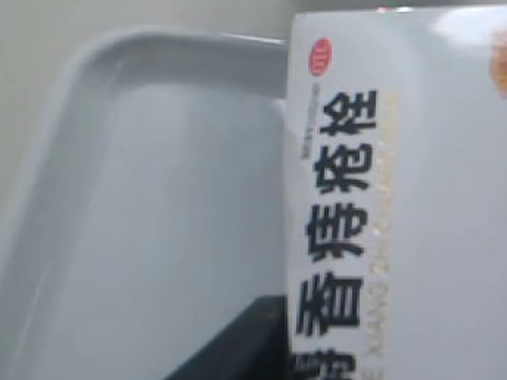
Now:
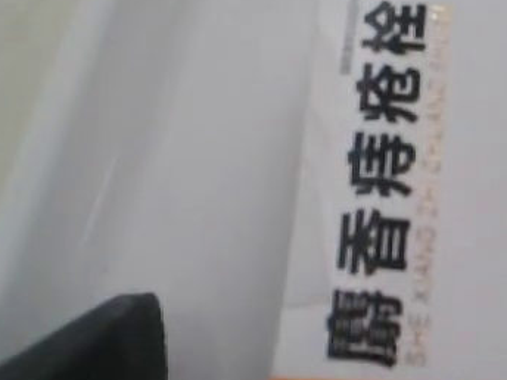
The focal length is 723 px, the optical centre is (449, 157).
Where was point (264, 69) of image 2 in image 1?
[151, 238]
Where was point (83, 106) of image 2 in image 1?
[24, 276]
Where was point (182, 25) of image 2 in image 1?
[92, 217]
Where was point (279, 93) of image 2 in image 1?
[162, 251]
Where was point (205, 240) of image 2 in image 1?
[116, 351]
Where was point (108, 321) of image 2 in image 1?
on the gripper
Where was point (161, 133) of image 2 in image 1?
[81, 287]
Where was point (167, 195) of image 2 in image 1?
[87, 326]
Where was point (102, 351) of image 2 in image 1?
on the gripper
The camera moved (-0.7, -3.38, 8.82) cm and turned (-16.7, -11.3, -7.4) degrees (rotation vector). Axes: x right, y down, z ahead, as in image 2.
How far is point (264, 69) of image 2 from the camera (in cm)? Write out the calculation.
Same point in image 1: (151, 238)
Lens distortion: small
Corrected for the turn = (151, 238) rotated by (16.7, 11.3, 7.4) degrees = (310, -2)
Parallax in y = -2 - 69 = -71 px
Pixels from centre = -2 - 157 = -159 px
Depth = (focal length * move down - pixels from centre * move ahead) / parallax = (723 * (-3.38) - (-159) * 8.82) / (-71) = (-2443.74 - (-1402.38)) / (-71) = -1041.36 / (-71) = 14.7 cm
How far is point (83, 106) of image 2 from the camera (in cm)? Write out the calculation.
Same point in image 1: (24, 276)
Lens distortion: too large to triangulate
Depth by eye ≈ 14.0 cm
